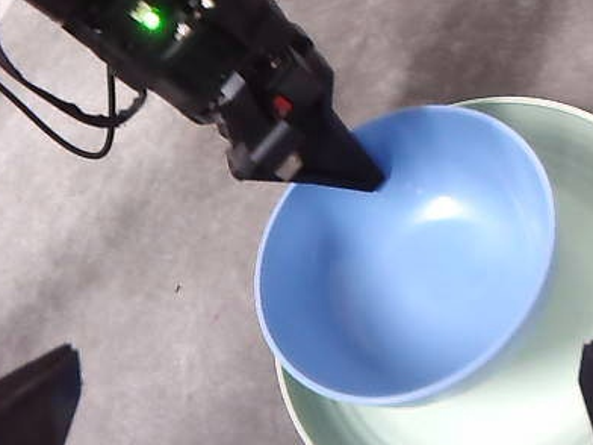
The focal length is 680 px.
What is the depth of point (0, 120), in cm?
68.1
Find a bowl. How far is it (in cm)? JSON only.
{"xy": [416, 256], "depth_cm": 33.8}
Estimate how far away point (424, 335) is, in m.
0.32
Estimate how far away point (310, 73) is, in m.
0.28
